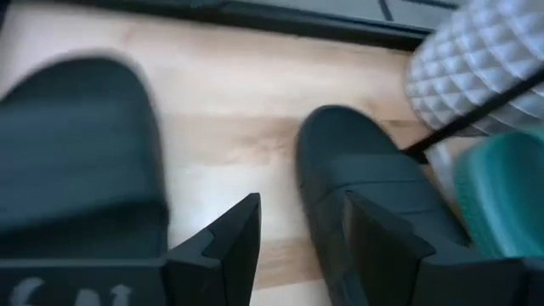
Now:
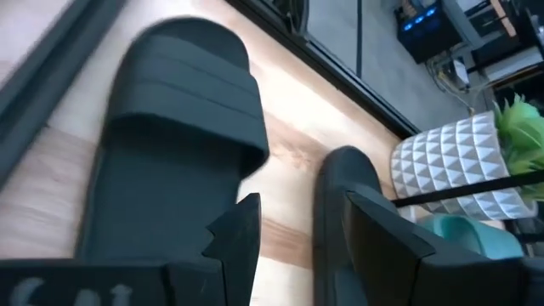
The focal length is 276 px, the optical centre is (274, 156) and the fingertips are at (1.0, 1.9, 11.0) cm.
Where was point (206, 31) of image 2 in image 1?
[65, 74]
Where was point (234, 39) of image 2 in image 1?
[108, 65]
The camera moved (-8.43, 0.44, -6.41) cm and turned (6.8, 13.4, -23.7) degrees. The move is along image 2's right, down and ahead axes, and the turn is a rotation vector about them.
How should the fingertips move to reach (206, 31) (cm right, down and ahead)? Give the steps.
Same point in image 1: (65, 74)
Lens distortion: small
Without the rotation = (65, 74) rotated by (-6.8, -13.4, 23.7) degrees = (15, -9)
Disparity in x = 15 - 206 = -191 px
Pixels from centre = 15 - 274 = -259 px
Depth = (focal length * move right - pixels from centre * move ahead) / disparity = (276 * (-8.43) - (-259) * (-6.41)) / (-191) = (-2326.68 - 1660.19) / (-191) = -3986.87 / (-191) = 20.9 cm
Right of the camera = (x - centre x) * depth / focal length = (206 - 274) * 20.9 / 276 = -5.1 cm
Down from the camera = (y - centre y) * depth / focal length = (31 - 156) * 20.9 / 276 = -9.5 cm
From the fingertips = (right, down, depth) - fingertips = (-5.1, -9.5, 20.9) - (1.0, 1.9, 11.0) = (-6.1, -11.4, 9.9) cm
Between the fingers? no
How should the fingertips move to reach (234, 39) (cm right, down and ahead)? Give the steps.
Same point in image 1: (108, 65)
Lens distortion: small
Without the rotation = (108, 65) rotated by (-6.8, -13.4, 23.7) degrees = (72, 9)
Disparity in x = 72 - 234 = -162 px
Pixels from centre = 72 - 274 = -202 px
Depth = (focal length * move right - pixels from centre * move ahead) / disparity = (276 * (-8.43) - (-202) * (-6.41)) / (-162) = (-2326.68 - 1294.82) / (-162) = -3621.5 / (-162) = 22.4 cm
Right of the camera = (x - centre x) * depth / focal length = (234 - 274) * 22.4 / 276 = -3.2 cm
Down from the camera = (y - centre y) * depth / focal length = (39 - 156) * 22.4 / 276 = -9.5 cm
From the fingertips = (right, down, depth) - fingertips = (-3.2, -9.5, 22.4) - (1.0, 1.9, 11.0) = (-4.2, -11.4, 11.4) cm
Between the fingers? no
